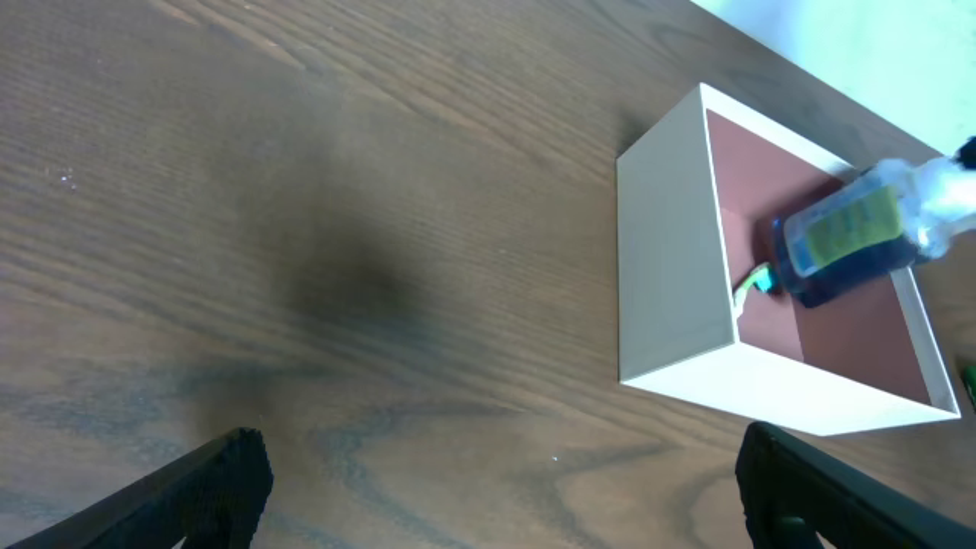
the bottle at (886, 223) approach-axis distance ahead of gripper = 25 centimeters
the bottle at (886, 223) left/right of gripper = Right
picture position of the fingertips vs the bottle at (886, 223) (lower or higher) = Lower
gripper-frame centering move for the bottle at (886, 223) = 27 centimeters right, then 5 centimeters down
